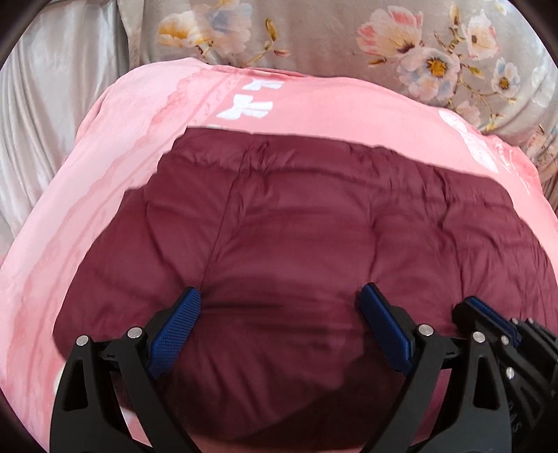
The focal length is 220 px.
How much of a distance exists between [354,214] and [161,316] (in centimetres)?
14.0

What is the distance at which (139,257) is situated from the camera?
0.392 feet

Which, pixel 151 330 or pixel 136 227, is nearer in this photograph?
pixel 151 330

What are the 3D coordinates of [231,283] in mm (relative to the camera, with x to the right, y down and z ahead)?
(-27, 32, 116)

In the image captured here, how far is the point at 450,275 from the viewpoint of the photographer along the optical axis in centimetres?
12.1

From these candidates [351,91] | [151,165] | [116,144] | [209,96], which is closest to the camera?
[151,165]

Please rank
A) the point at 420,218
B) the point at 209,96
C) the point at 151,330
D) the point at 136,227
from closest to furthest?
the point at 151,330 < the point at 136,227 < the point at 420,218 < the point at 209,96

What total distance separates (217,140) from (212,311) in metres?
0.16

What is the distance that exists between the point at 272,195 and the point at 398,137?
0.33 metres

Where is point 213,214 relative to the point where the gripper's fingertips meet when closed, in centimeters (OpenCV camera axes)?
(-4.7, -4.4, 2.0)

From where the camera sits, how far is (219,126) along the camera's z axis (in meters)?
0.33

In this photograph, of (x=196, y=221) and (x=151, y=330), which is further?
(x=196, y=221)

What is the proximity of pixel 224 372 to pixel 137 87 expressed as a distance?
56.0 cm

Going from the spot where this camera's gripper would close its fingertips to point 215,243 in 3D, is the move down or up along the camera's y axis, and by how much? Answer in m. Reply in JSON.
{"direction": "up", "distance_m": 0.024}

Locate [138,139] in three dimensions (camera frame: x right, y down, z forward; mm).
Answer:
(-259, -162, 312)

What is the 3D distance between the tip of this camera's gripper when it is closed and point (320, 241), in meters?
0.04

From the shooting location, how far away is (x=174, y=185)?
0.17m

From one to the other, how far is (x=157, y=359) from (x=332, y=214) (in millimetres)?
137

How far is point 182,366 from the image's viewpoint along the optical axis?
0.08 meters

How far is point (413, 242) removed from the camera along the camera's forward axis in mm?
137

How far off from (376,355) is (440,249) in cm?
10.7

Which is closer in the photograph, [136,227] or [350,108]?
[136,227]

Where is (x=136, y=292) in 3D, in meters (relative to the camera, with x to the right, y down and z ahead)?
(-0.087, 0.041, 0.106)

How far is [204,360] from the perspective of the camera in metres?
0.09

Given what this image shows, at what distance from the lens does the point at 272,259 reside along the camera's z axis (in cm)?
12.4

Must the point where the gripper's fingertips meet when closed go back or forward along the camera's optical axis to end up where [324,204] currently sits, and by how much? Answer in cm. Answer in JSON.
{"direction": "forward", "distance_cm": 2.4}

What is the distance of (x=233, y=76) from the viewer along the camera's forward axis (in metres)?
0.45
